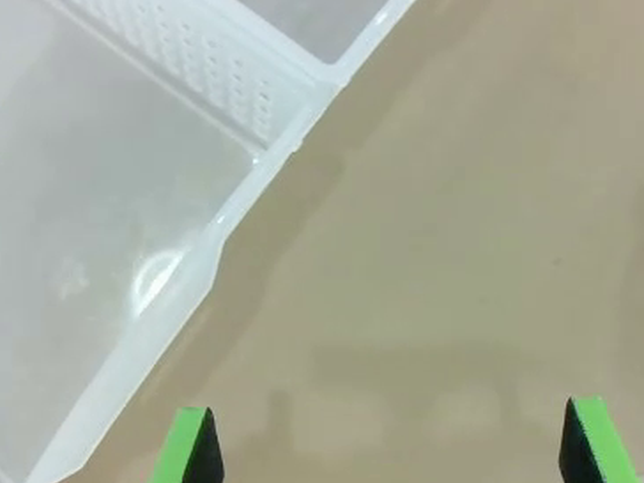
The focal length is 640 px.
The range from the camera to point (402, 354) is 10.4 inches.
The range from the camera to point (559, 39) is 11.4 inches.
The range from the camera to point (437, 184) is 10.9 inches.
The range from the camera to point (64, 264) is 10.2 inches.
